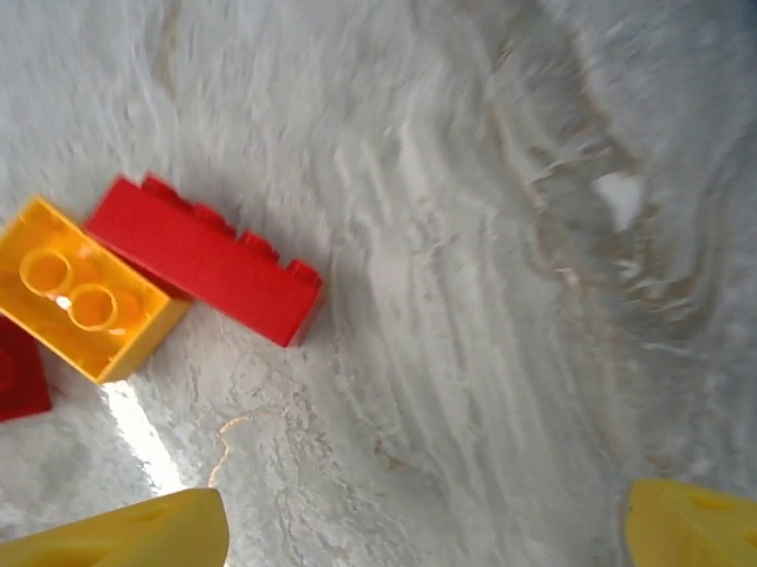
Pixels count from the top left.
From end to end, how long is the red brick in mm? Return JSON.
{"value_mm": 65}

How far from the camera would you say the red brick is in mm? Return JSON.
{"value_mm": 140}

